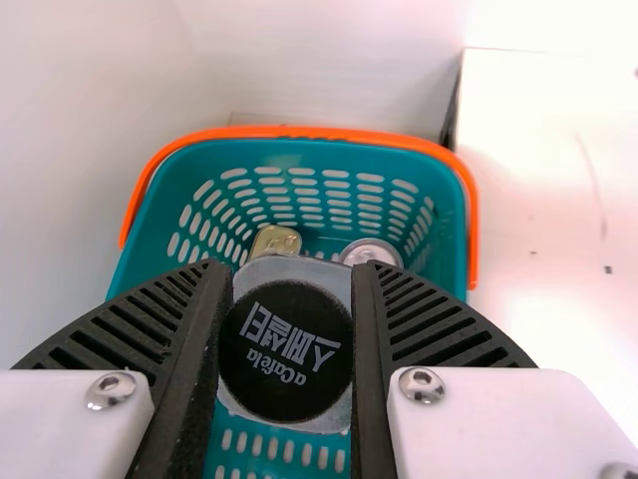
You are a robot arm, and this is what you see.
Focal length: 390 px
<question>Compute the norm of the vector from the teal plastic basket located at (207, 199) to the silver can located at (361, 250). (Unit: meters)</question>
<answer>0.175 meters.</answer>
